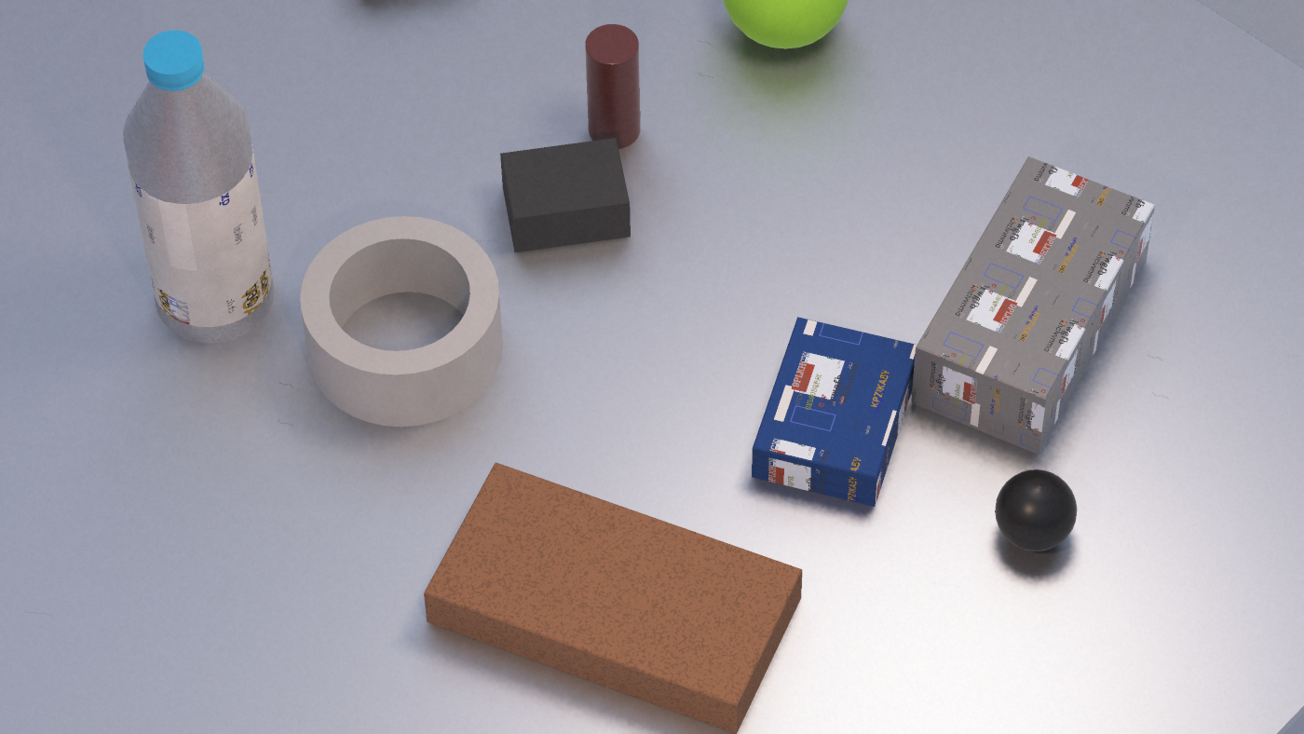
Q1. In this picture, how far from the camera is the cylinder @ <613, 84> in m?
A1. 2.08 m

Q2. depth of the ball @ <1036, 510>
[m]
A2. 1.93 m

Q3. Could you estimate how far the box @ <565, 195> is from the camera in m?
A3. 2.07 m

Q4. Where along the depth axis is the spot at pixel <1264, 248>, counting from the camera in m?
A4. 2.08 m

Q5. Estimate how far the ball @ <1036, 510> lies from the spot at pixel <988, 331> in the physical scene. [m]
A5. 0.11 m

Q6. Check whether the distance from the camera to the spot at pixel <363, 287> exceeds 1.4 m.
A6. yes

